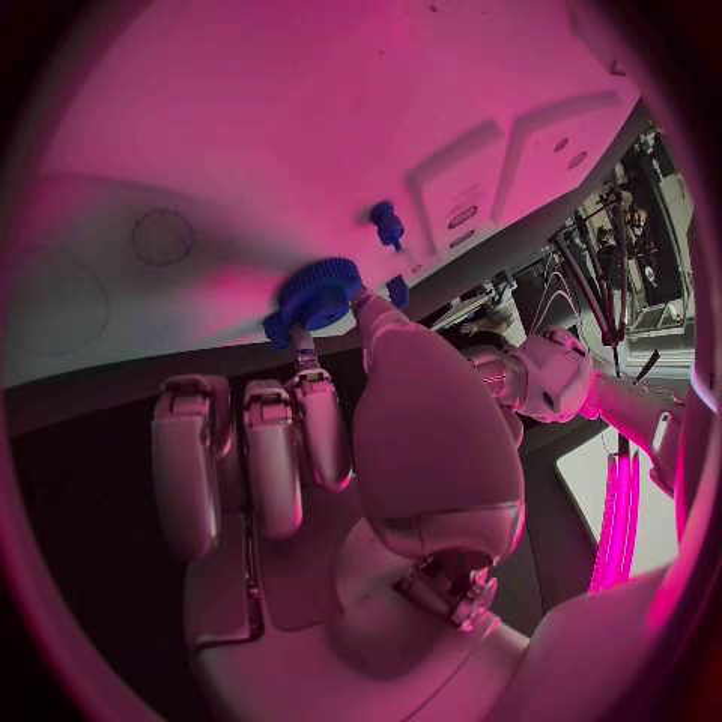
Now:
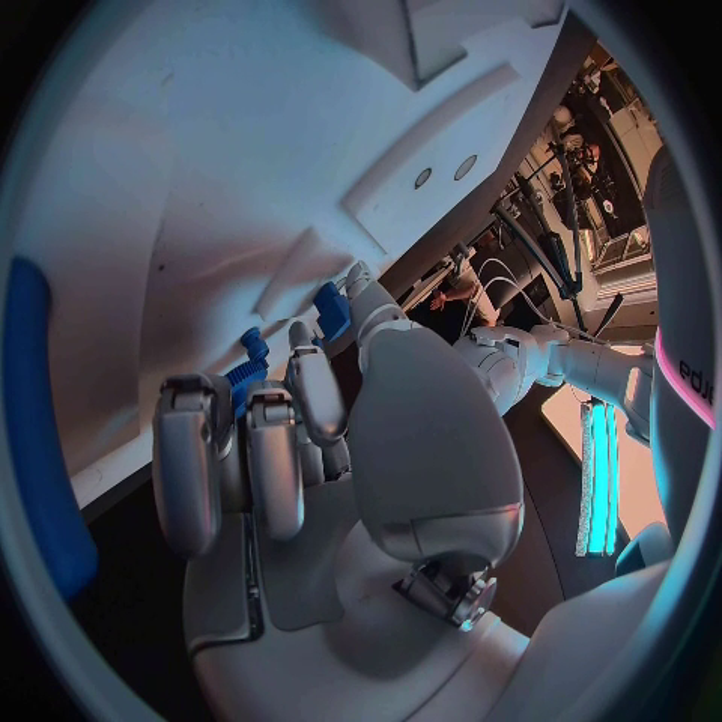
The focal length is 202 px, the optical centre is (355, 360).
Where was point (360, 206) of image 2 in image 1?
[526, 134]
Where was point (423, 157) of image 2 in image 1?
[568, 125]
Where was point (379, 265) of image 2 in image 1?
[482, 229]
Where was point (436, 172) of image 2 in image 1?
[564, 148]
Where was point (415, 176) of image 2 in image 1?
[556, 139]
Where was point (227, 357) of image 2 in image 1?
[346, 226]
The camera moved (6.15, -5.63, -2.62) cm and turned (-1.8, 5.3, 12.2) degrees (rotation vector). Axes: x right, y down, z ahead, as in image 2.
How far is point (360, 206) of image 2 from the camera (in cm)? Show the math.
Match in image 1: (526, 134)
Lens distortion: too large to triangulate
Depth ≈ 8.8 cm
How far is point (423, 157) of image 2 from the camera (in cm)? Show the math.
Match in image 1: (568, 125)
Lens distortion: too large to triangulate
Depth ≈ 7.7 cm
